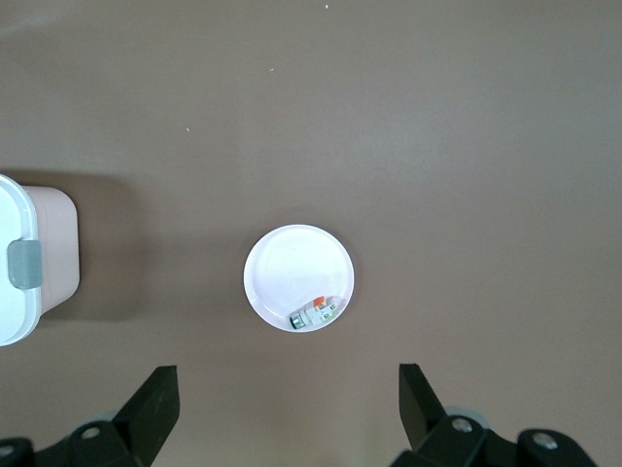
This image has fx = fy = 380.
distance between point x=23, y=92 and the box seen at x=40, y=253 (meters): 0.299
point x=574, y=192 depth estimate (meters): 0.613
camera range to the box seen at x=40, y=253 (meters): 0.502
